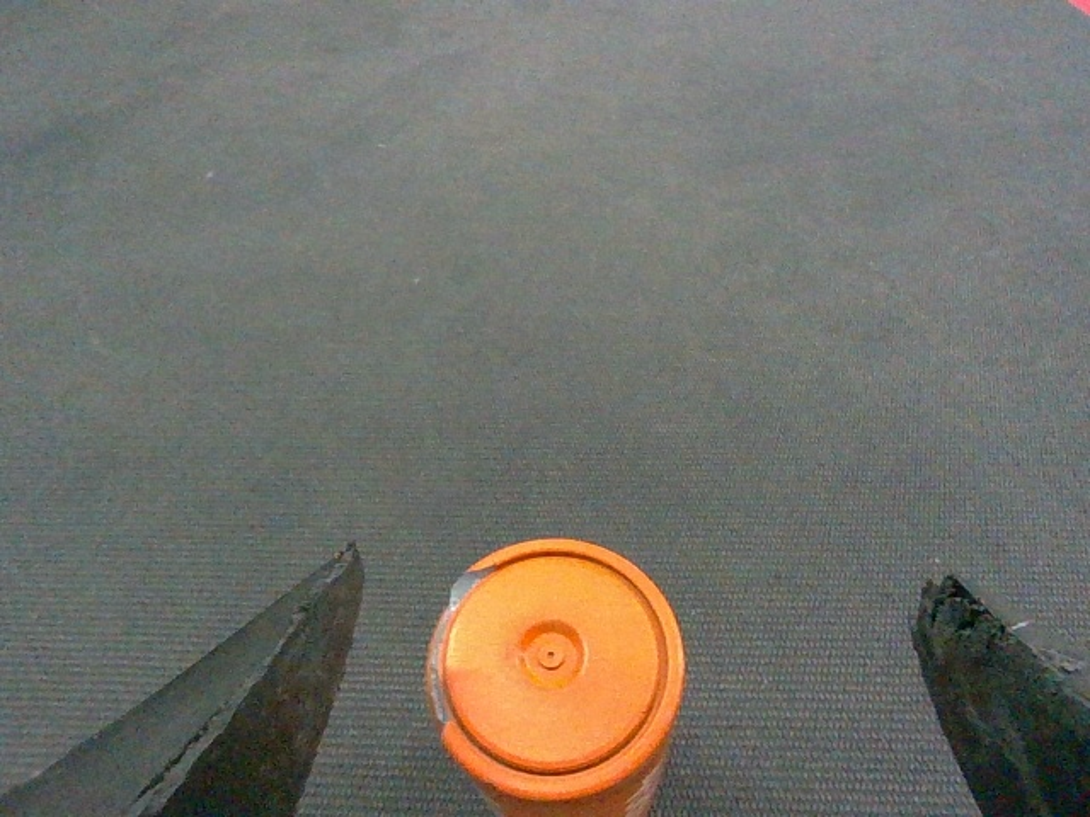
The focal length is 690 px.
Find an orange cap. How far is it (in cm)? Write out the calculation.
Position in the image: (557, 656)
Edges: (433, 669), (683, 669)
Size in pixels = 683 - 433 = 250 px
True size ~ 4.2 cm
Depth = focal length * true size / size in pixels = 690 * 4.2 / 250 = 11.6 cm
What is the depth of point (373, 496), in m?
0.244
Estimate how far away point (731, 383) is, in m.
0.275
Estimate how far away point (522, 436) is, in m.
0.261
